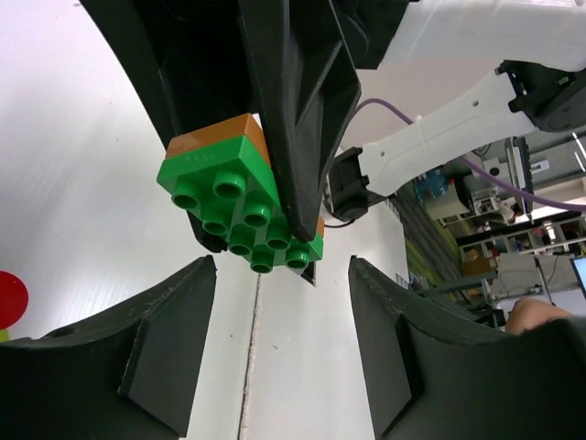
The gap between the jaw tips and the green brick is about 6 centimetres.
